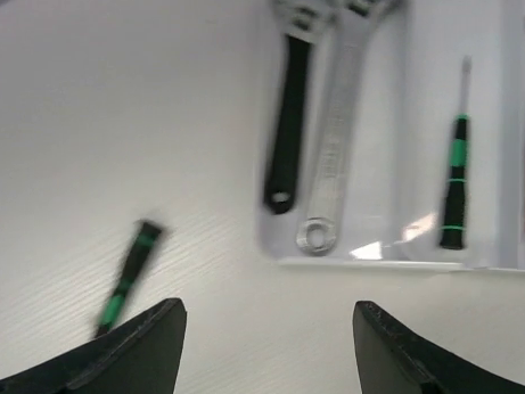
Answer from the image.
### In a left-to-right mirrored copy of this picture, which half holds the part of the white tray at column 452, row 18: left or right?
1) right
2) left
2

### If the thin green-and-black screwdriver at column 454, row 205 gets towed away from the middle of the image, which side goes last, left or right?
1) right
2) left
2

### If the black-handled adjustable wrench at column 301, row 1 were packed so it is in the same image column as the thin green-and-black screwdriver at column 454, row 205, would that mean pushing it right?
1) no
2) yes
2

